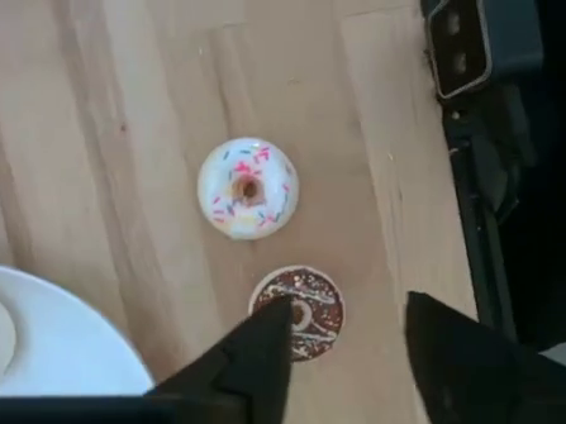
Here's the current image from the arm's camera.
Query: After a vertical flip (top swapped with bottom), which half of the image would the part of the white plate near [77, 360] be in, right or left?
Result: Left
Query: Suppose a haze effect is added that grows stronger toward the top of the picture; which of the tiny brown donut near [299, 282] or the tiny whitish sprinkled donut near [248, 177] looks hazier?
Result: The tiny whitish sprinkled donut
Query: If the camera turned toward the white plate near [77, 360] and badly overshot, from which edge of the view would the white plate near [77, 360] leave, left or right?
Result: Right
